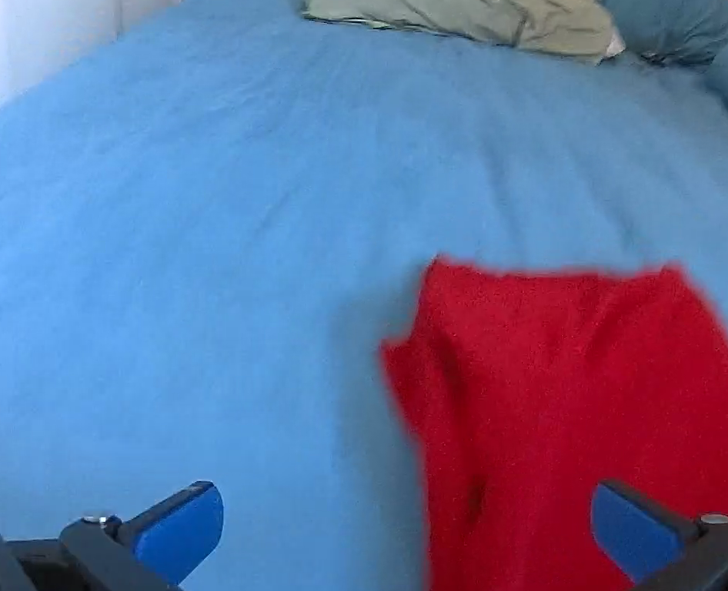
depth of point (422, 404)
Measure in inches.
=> The depth is 11.7 inches.
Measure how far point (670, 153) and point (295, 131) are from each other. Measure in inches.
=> The distance is about 19.7 inches.
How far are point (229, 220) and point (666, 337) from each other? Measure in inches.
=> Just about 12.6 inches.
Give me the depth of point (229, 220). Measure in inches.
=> Roughly 16.4 inches.
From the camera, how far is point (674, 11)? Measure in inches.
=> Roughly 44.7 inches.
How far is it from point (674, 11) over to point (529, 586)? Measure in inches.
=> Looks like 55.8 inches.
